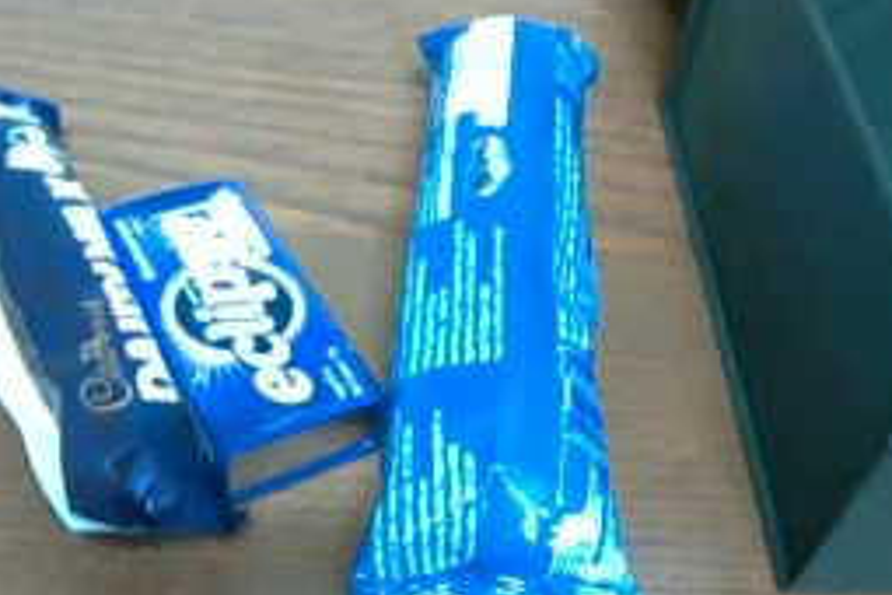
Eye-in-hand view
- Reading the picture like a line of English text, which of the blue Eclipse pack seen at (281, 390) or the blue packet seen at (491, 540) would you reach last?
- the blue packet
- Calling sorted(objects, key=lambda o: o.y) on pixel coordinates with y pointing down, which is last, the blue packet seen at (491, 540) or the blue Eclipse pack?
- the blue packet
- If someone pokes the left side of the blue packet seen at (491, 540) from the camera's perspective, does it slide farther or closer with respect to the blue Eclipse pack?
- farther
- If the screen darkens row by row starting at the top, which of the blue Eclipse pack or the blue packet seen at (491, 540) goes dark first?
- the blue Eclipse pack
